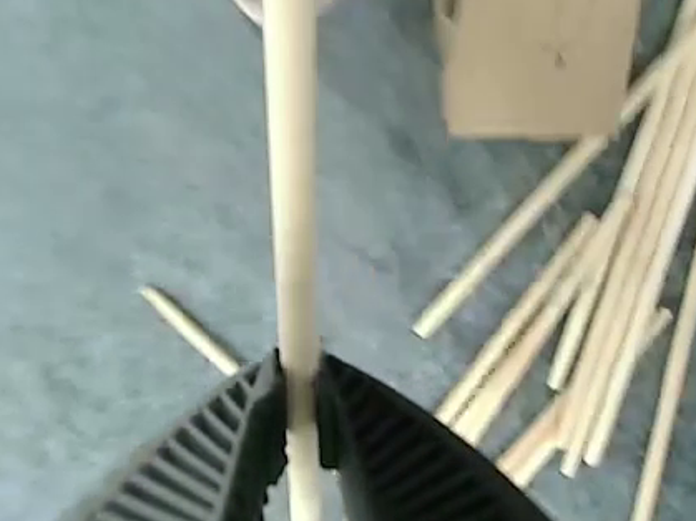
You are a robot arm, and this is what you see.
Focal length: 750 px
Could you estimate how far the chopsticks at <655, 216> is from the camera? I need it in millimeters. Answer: 251 mm.
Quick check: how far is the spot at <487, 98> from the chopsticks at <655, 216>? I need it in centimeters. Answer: 7.2 cm.
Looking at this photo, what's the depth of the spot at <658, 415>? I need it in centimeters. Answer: 25.9 cm.
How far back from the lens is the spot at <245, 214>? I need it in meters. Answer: 0.284 m.
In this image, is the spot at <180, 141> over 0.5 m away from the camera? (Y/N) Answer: N.
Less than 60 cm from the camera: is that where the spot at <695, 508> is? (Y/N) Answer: Y.
